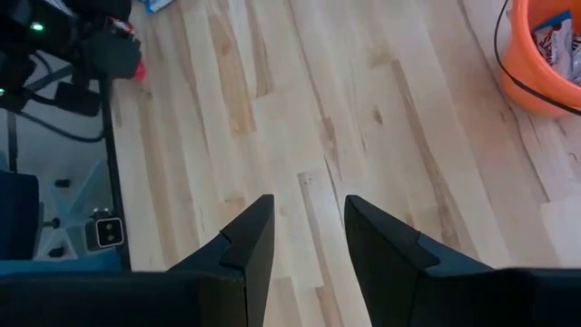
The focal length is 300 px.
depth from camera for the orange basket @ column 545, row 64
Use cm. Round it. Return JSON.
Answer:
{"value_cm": 23}
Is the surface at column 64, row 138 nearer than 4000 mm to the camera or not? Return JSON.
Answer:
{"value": true}
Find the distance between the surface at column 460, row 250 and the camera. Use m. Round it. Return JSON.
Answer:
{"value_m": 0.35}
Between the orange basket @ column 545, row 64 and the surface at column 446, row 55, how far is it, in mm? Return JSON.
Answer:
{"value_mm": 161}
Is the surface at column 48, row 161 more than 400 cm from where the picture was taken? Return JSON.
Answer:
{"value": false}
